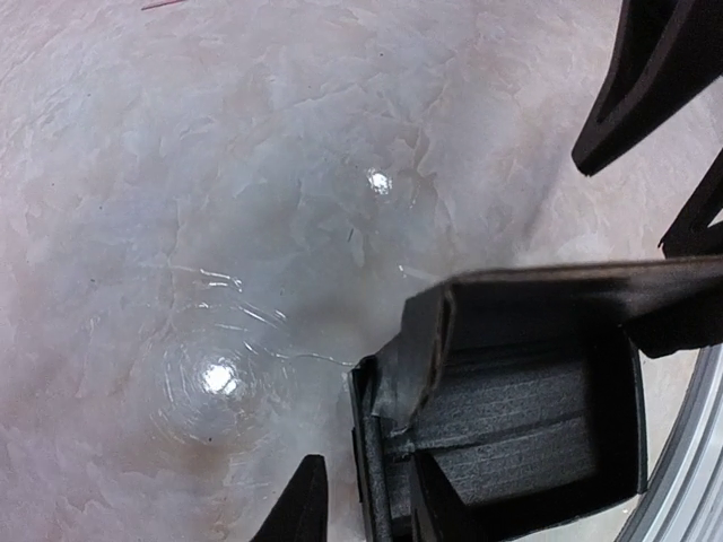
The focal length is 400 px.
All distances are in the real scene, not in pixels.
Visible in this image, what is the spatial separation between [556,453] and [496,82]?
209 millimetres

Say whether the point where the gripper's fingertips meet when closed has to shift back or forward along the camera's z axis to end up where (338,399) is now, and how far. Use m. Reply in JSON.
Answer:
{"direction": "forward", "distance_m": 0.066}

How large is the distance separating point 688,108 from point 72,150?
461 millimetres

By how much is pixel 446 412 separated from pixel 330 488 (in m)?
0.06

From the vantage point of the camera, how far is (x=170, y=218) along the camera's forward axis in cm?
17.1

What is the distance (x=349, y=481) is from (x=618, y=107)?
16.5 cm

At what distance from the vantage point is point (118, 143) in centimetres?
17.8

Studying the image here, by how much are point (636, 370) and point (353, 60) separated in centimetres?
22.0

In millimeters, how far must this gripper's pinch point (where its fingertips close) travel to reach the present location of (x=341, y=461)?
66

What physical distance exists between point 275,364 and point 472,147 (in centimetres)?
14.7

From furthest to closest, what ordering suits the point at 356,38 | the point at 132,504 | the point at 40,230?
1. the point at 356,38
2. the point at 40,230
3. the point at 132,504

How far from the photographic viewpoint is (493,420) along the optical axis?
162 mm

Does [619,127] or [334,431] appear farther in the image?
[334,431]

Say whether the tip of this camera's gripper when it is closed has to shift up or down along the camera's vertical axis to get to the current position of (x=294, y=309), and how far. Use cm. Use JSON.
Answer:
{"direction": "up", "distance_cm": 3.5}

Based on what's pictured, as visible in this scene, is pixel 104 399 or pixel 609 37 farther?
pixel 609 37

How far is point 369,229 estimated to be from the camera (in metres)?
0.18

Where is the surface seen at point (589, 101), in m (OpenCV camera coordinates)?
(0.155, -0.117, 0.226)

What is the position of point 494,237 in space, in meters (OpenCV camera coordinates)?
(0.064, -0.017, 0.187)

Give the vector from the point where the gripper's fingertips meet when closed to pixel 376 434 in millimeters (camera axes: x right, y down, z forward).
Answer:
(4, 10, 46)

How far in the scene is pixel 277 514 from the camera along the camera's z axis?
0.216 ft

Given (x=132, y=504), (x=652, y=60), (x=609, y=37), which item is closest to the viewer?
(x=652, y=60)

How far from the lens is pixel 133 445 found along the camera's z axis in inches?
5.63

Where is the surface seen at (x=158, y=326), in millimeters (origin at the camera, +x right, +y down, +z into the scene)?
(-89, 24, 158)

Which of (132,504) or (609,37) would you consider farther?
(609,37)

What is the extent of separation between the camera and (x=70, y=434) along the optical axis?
139mm

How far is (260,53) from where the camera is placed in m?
0.20

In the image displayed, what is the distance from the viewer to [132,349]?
0.505ft
